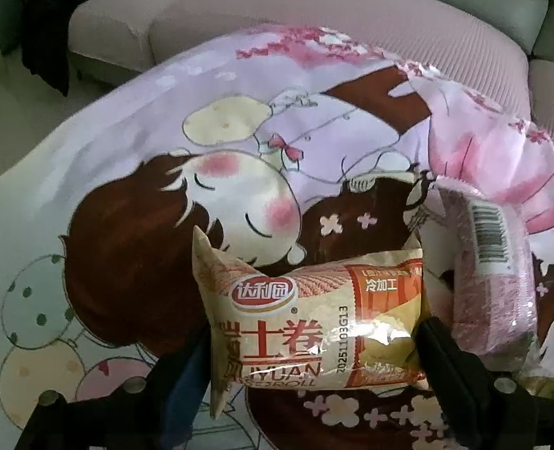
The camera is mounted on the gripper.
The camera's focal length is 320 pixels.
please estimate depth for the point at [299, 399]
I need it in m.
0.128 m
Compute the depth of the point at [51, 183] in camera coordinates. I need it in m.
0.197 m
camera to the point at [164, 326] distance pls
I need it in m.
0.145 m
